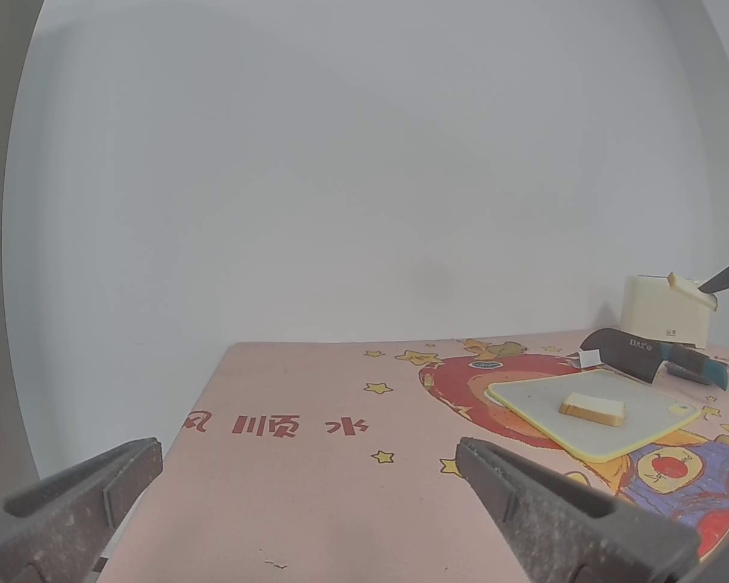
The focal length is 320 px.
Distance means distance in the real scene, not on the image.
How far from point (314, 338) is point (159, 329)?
1.046ft

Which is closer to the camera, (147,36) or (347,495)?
(347,495)

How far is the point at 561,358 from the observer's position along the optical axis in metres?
0.57

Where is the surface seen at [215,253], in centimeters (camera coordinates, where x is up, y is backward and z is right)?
(7.6, -56.3, -28.6)

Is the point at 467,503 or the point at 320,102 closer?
the point at 467,503

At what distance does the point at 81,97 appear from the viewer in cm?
44.1

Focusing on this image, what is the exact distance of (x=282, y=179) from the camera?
0.59 m

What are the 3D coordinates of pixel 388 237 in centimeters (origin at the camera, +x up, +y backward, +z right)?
(11.1, -65.6, 5.2)

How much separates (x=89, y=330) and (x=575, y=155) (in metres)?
1.30

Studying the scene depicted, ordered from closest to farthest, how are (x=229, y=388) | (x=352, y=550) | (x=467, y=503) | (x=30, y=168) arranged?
(x=352, y=550), (x=467, y=503), (x=229, y=388), (x=30, y=168)

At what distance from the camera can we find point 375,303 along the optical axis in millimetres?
658

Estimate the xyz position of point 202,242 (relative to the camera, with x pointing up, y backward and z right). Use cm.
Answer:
(9.8, -55.5, -31.2)

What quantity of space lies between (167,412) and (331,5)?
1.00 metres

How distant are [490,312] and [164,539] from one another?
0.74 meters

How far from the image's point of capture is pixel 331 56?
591 millimetres

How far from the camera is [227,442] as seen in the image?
256mm

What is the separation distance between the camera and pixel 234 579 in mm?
123

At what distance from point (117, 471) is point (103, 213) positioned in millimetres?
664

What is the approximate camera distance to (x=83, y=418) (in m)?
0.50

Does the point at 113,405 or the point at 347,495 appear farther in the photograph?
the point at 113,405

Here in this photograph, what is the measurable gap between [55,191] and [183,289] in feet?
1.25

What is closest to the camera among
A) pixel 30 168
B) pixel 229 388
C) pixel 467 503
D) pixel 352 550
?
pixel 352 550

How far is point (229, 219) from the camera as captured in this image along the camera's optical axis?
565mm
